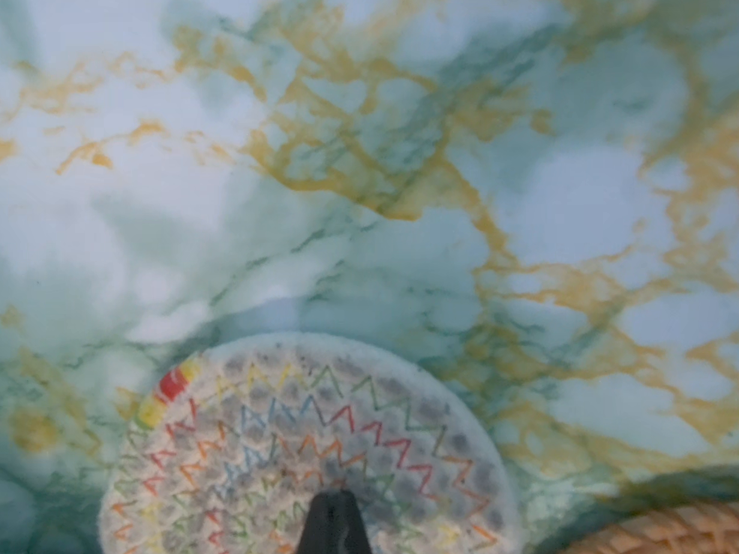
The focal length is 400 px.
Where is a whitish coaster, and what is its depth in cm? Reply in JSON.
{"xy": [250, 466], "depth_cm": 9.6}
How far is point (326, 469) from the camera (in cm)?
9.3
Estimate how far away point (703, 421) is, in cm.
8.6
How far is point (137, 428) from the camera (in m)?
0.101
